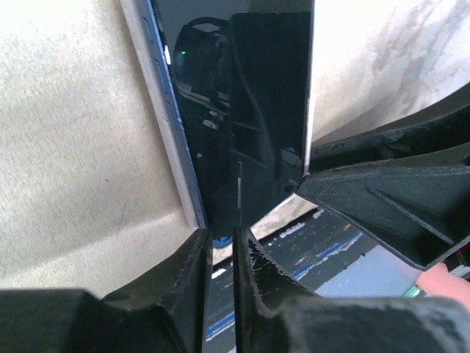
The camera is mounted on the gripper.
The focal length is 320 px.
* **forward gap from the fingertips along the gripper's axis to the phone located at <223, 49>:** 3.2 centimeters
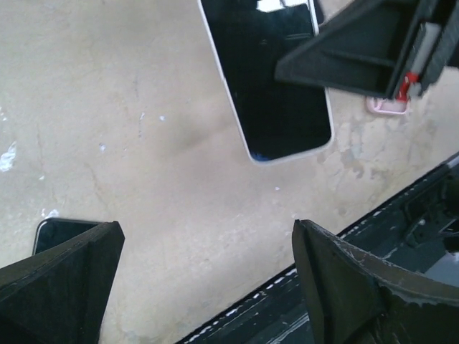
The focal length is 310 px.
* **forward gap from the fingertips along the gripper's axis to the phone located at <256, 29>:** 14.2 centimeters
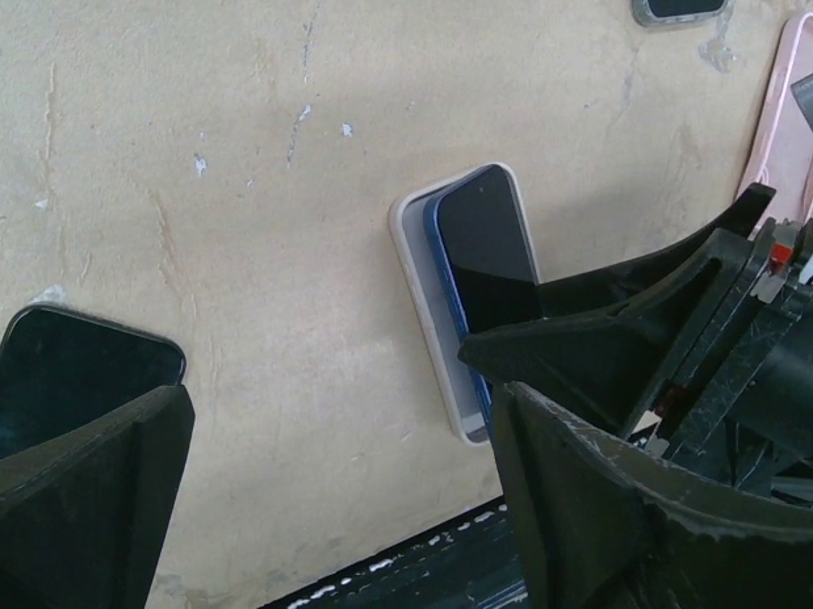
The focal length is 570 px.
* **forward gap from the fingertips along the gripper's axis to the phone located at <79, 365>:** 5.4 centimeters
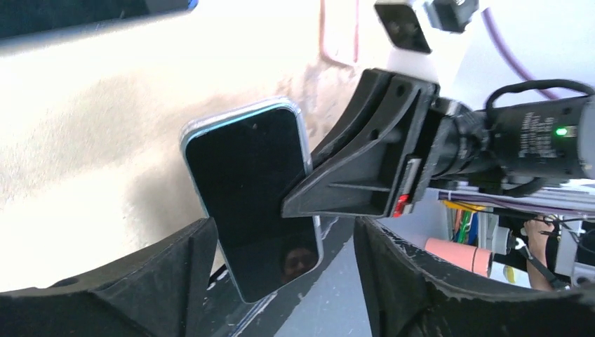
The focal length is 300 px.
* **forward gap from the fingertips along the gripper's axis to the phone located at <244, 147>:** 4.7 centimeters
